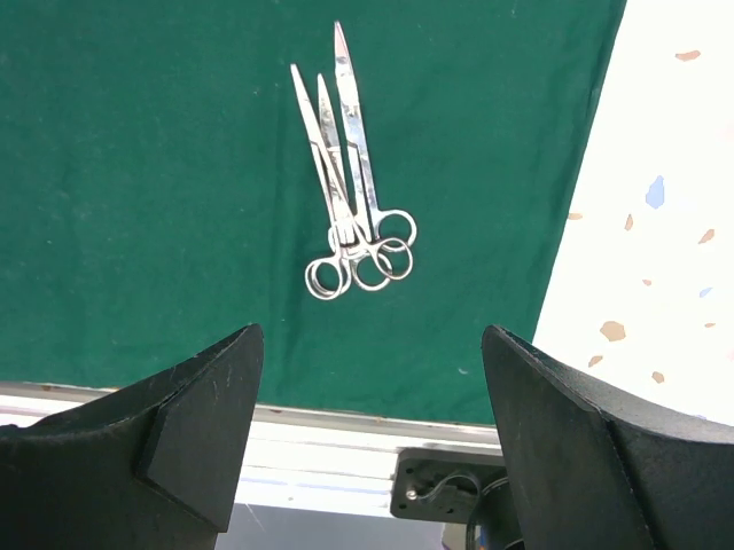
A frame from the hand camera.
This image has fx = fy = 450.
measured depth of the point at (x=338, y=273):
0.294 metres
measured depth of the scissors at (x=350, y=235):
0.288 metres
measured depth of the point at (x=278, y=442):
0.358 metres
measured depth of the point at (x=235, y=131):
0.264 metres
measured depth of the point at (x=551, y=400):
0.093 metres
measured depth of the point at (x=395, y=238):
0.282 metres
